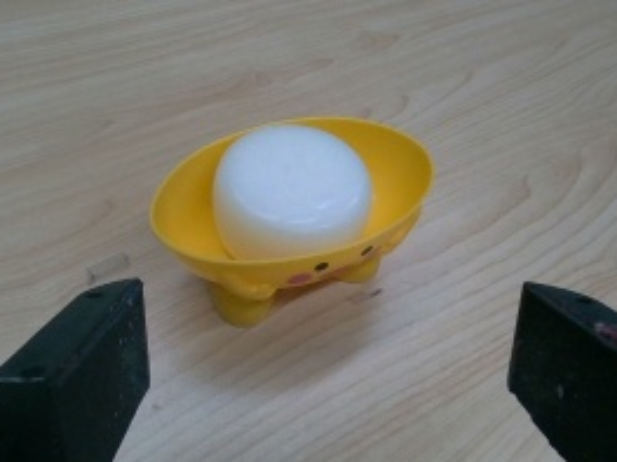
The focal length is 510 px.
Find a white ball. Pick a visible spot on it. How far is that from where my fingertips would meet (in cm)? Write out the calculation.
Where the fingertips would meet: at (322, 315), depth: about 11.4 cm
White ball: at (292, 181), depth: about 19.6 cm
Forward = object depth - fingertip depth = 19.6 - 11.4 = 8.2 cm
Right of the fingertips: about -0.5 cm
Down from the fingertips: about -4.6 cm
Distance = sqrt(forward^2 + right^2 + down^2) = sqrt(8.2^2 + (-0.5)^2 + (-4.6)^2) = 9.4 cm
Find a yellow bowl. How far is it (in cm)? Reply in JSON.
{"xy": [247, 280], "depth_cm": 19.7}
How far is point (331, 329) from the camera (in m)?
0.239
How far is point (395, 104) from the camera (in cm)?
34.1
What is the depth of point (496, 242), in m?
0.280
